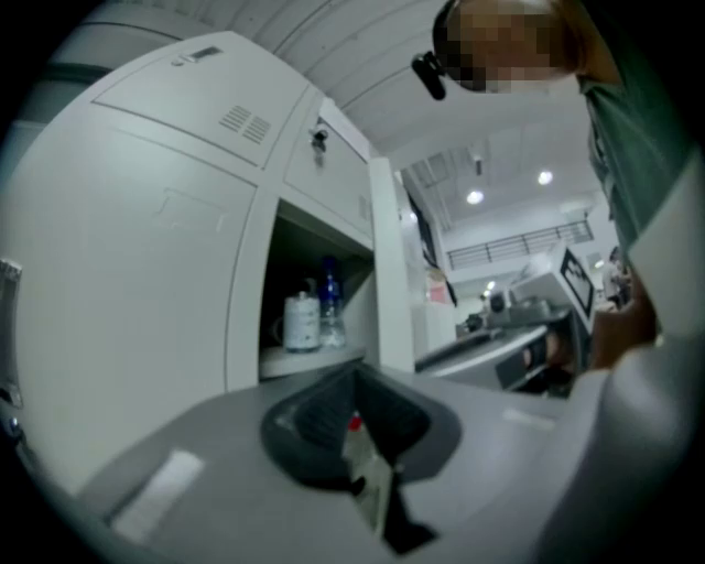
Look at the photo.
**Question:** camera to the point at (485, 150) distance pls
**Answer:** 119.6 inches

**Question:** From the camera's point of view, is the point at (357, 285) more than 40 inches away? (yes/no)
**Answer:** no

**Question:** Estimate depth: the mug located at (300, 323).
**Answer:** 11.6 inches

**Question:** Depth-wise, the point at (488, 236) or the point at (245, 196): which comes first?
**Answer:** the point at (245, 196)

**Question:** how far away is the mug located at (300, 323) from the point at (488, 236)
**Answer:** 287.8 inches

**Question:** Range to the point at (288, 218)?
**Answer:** 8.8 inches

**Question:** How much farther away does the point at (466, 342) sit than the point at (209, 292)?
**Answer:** 0.9 inches

